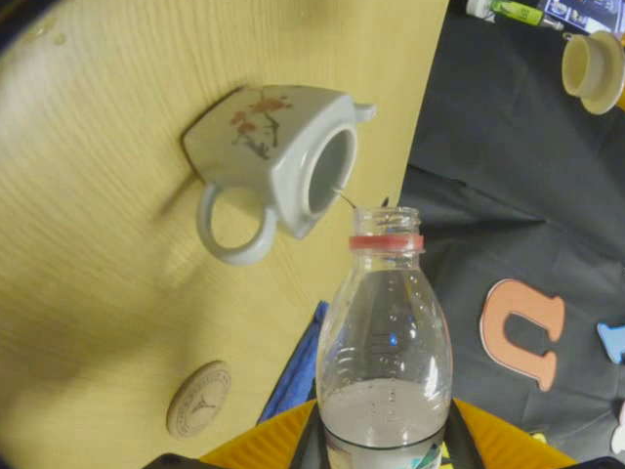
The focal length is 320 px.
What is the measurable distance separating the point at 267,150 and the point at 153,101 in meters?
0.07

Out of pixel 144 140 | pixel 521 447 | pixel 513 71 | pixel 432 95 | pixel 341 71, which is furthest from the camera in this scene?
pixel 432 95

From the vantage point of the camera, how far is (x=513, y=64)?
0.70 m

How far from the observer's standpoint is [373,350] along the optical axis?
105mm

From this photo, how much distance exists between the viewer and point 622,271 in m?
0.84

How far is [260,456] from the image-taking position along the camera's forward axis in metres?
0.08

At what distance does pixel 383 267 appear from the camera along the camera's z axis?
0.12 meters

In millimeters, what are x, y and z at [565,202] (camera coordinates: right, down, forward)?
(904, -165, 867)

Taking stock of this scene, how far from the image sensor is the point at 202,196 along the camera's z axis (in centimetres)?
16.5

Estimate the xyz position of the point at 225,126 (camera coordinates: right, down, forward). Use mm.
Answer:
(-48, -63, 151)

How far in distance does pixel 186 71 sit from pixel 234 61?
0.125ft

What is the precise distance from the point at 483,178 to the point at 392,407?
1.10 meters

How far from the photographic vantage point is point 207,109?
16.9 cm

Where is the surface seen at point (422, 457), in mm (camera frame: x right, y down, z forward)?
(38, 102, 90)

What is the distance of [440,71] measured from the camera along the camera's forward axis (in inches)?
33.50

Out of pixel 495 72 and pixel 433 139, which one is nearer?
pixel 495 72

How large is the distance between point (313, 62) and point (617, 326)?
128.3cm

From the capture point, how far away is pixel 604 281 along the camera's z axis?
2.628ft

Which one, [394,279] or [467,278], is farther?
[467,278]

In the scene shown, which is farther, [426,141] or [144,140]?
[426,141]

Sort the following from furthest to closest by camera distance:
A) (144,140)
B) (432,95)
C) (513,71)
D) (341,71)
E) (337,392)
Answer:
1. (432,95)
2. (513,71)
3. (341,71)
4. (144,140)
5. (337,392)

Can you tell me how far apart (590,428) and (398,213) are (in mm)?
1004

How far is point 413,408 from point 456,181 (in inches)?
44.41
